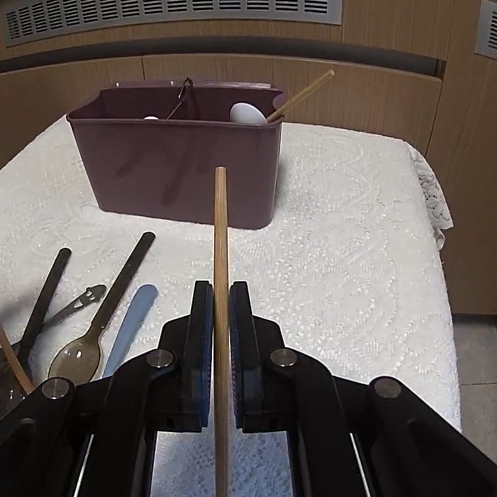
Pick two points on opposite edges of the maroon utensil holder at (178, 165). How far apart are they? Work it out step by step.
Actual size ≈ 13.4 cm
Opposite edges: (167, 220), (178, 81)
Size in pixels = √((178 − 167)² + (220 − 81)²) = 139 px
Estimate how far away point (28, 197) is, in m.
0.365
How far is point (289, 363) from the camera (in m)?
0.073
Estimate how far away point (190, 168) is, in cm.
27.6
